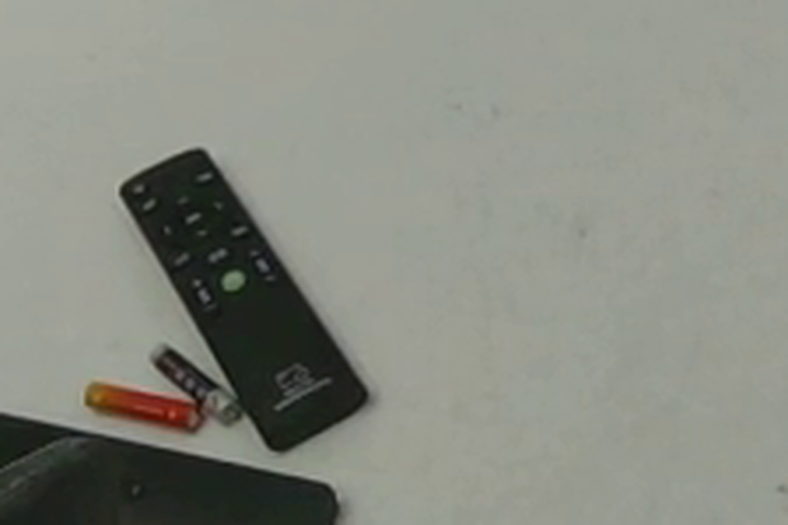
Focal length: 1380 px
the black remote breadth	3.6 centimetres
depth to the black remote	50.1 centimetres
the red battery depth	48.4 centimetres
